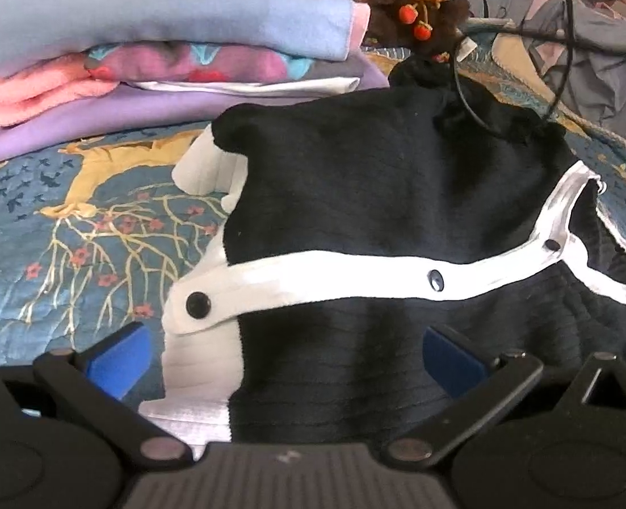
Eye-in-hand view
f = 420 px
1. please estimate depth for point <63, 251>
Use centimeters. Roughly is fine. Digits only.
21
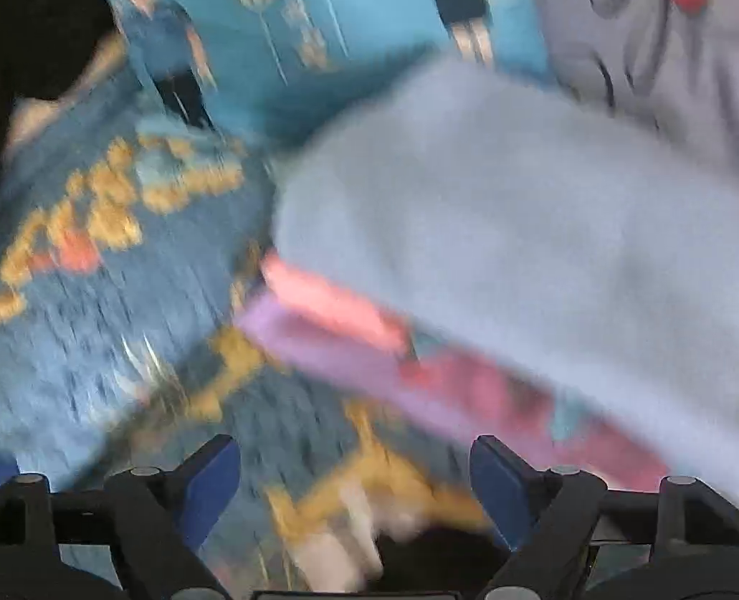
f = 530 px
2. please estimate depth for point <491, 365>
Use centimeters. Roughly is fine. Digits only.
25
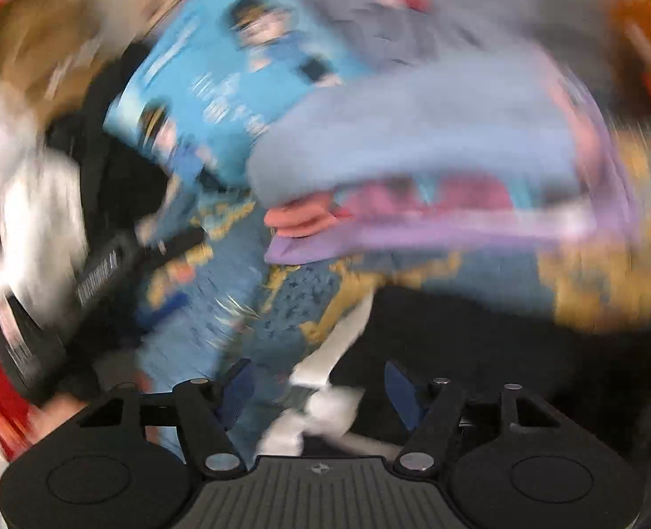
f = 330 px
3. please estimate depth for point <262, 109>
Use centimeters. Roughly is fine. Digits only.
46
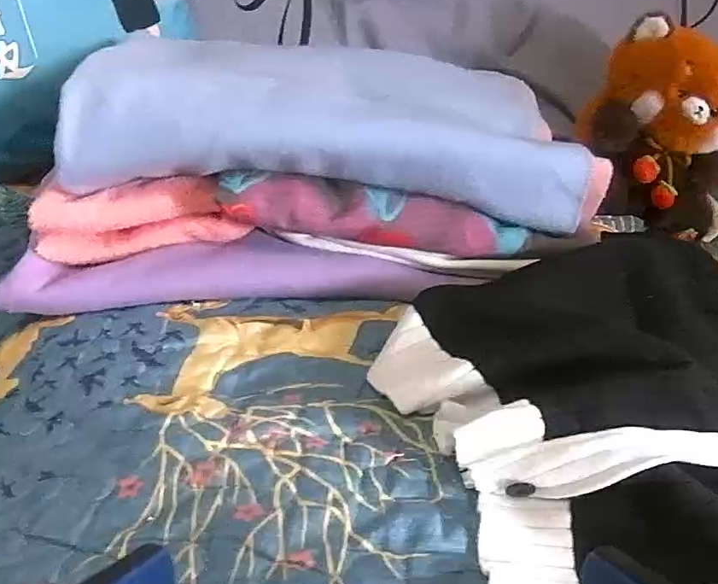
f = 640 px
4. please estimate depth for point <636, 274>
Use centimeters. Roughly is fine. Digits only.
36
